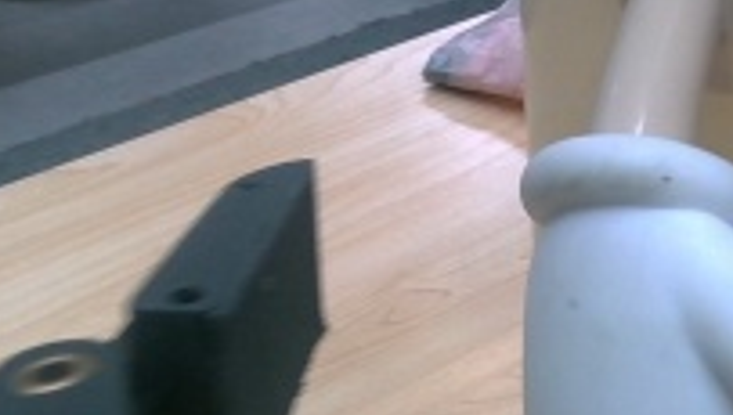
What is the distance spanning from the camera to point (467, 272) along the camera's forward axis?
1.146 ft

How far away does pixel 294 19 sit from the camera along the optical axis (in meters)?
1.692

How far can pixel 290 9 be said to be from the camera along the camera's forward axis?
172.8cm

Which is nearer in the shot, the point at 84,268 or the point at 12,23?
the point at 84,268

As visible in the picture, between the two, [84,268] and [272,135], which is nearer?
[84,268]

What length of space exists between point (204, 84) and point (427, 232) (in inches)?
49.11

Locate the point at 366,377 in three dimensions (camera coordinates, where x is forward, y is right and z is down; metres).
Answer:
(0.317, 0.001, 0.067)

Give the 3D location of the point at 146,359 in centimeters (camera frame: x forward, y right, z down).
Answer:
(7.3, -1.9, 1.3)

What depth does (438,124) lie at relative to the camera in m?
0.429

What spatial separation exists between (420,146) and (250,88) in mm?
1146

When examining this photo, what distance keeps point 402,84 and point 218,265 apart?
15.36 inches

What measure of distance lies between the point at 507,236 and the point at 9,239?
239mm

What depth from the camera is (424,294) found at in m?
0.343

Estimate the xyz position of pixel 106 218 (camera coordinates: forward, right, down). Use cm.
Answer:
(40.3, -12.6, 0.5)

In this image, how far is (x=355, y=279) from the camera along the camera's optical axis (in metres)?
0.354

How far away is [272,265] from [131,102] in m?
1.523

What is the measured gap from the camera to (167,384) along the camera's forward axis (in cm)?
7.3

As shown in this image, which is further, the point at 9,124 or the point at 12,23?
the point at 12,23

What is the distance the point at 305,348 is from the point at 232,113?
377 millimetres

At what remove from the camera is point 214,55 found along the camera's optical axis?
63.75 inches

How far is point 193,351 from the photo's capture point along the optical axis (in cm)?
7.2

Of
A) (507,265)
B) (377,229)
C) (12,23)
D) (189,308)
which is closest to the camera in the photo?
(189,308)

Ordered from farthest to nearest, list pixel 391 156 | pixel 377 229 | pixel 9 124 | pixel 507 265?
pixel 9 124
pixel 391 156
pixel 377 229
pixel 507 265
